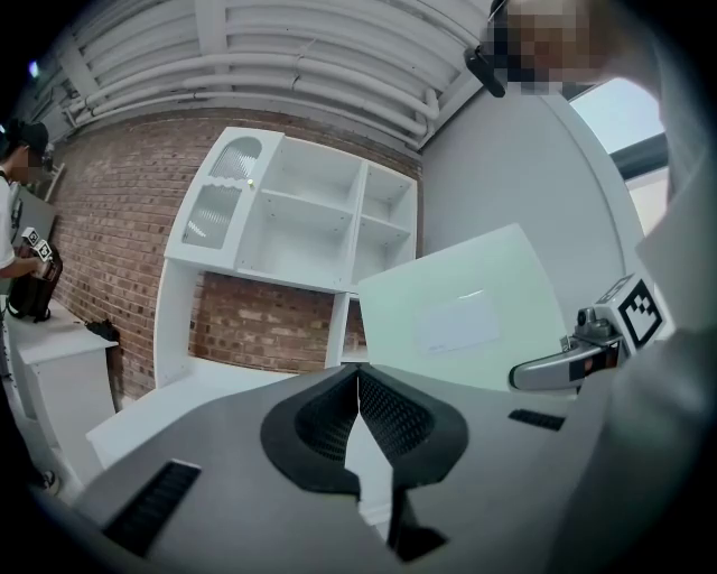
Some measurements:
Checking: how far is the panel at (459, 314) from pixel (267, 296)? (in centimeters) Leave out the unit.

86.2

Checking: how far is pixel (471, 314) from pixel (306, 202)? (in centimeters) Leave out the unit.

66.4

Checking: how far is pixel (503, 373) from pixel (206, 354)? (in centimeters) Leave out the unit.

111.4

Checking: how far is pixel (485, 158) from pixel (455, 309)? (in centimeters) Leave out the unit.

117.1

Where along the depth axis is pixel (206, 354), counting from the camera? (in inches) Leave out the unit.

26.2

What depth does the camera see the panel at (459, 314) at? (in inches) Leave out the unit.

6.8

